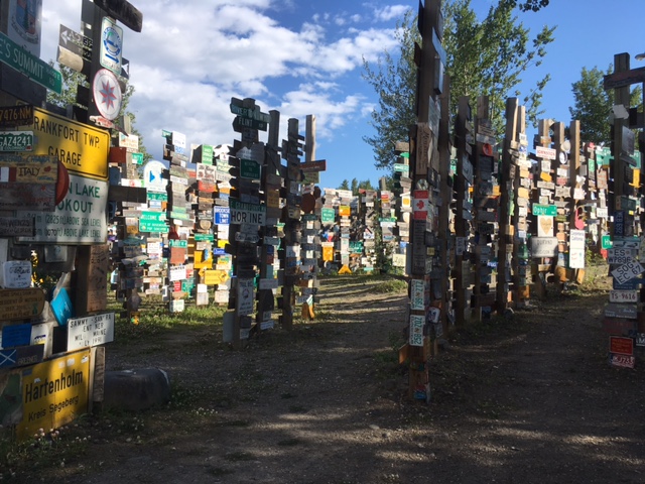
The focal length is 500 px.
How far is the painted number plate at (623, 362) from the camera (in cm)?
722.1
